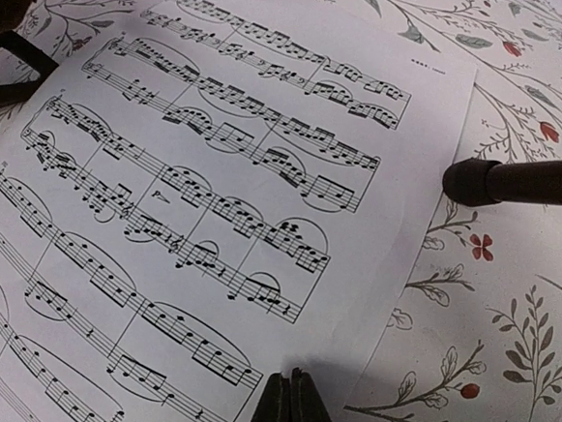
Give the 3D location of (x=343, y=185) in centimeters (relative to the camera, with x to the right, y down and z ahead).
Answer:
(2.4, -1.0, 12.5)

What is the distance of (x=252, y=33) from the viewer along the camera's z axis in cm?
16.3

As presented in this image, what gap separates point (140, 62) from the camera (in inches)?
6.09

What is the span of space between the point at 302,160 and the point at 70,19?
222mm

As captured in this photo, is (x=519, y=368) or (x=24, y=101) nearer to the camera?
(x=519, y=368)

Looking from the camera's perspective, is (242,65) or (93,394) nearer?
(93,394)

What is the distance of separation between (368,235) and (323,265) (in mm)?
20

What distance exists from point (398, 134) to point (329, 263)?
0.217 ft

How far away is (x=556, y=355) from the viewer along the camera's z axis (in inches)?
3.68

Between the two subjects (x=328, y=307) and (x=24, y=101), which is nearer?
(x=328, y=307)

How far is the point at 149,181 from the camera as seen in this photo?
0.124m

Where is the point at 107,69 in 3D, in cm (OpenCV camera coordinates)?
(-9.6, -7.9, 15.4)

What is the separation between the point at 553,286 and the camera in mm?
106

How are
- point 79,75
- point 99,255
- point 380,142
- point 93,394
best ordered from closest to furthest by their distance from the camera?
1. point 93,394
2. point 99,255
3. point 380,142
4. point 79,75

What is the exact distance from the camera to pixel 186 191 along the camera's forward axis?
0.123 meters

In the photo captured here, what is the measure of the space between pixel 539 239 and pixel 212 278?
0.455 ft

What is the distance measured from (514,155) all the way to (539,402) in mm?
114

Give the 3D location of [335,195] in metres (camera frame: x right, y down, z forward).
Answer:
(0.020, -0.006, 0.123)

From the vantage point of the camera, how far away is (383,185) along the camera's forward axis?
12.5cm

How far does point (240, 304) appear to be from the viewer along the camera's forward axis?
10.6 cm

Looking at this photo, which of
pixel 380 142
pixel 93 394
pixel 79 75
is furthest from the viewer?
pixel 79 75

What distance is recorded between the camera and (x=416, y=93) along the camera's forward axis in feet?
0.480

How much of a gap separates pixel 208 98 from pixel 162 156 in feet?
0.115
